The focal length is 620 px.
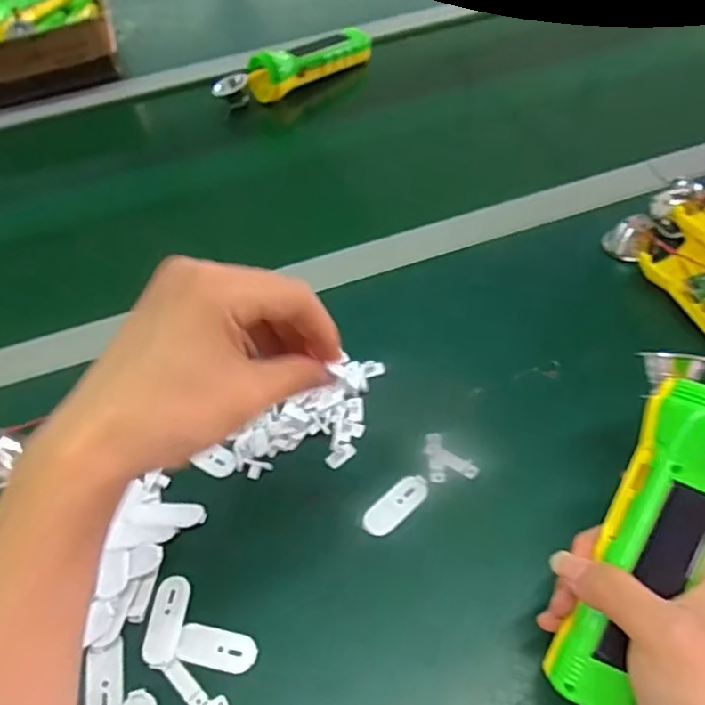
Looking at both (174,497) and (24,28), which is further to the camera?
(24,28)

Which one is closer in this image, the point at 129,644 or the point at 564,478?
the point at 129,644

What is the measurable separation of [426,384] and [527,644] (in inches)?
7.32

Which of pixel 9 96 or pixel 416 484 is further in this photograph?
pixel 9 96

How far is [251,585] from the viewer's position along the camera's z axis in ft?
1.222

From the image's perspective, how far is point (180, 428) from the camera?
0.246 meters

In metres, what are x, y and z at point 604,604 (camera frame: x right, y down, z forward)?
(0.114, 0.114, 0.280)

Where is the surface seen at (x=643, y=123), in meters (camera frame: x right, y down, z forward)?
(0.405, -0.320, 0.861)

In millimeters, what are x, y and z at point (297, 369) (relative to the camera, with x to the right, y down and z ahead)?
(-25, 8, 285)

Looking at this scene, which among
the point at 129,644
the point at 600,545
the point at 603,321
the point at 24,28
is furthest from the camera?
the point at 24,28

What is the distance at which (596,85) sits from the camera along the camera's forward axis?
0.846 m

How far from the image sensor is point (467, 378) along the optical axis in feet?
1.510

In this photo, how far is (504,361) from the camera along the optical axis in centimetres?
46.6

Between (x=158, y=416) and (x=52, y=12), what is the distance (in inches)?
35.85

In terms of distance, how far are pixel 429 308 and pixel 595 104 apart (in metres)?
0.543

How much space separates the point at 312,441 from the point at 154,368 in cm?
20.7

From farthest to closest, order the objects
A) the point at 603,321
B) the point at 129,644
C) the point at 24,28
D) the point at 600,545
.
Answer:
the point at 24,28
the point at 603,321
the point at 129,644
the point at 600,545

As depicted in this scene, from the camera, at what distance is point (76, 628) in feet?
0.820

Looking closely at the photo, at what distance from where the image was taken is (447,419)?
44.1cm

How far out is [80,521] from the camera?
0.235 m

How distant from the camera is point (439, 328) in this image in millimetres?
489

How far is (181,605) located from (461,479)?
0.622 ft

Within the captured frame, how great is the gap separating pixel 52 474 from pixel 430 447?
0.253 metres
